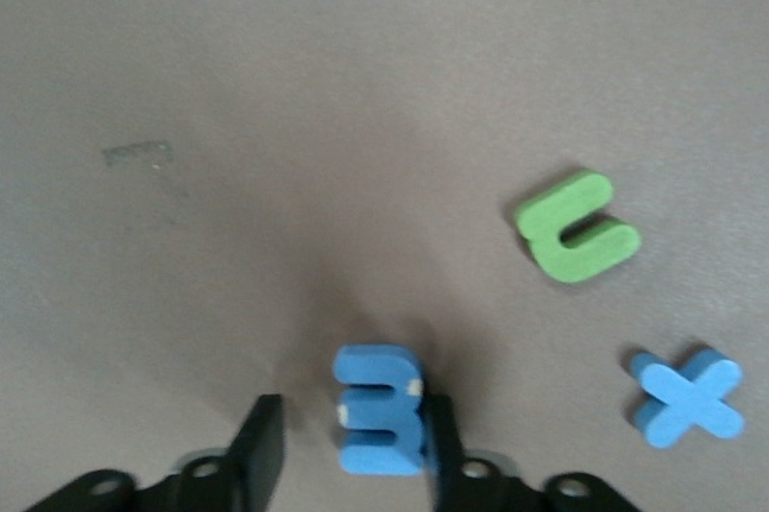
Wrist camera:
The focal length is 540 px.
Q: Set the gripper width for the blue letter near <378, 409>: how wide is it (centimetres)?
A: My estimate is 2.2cm.
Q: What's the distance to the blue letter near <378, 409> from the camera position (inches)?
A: I'd say 5.8in.
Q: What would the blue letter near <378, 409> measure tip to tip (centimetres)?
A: close to 3.6cm
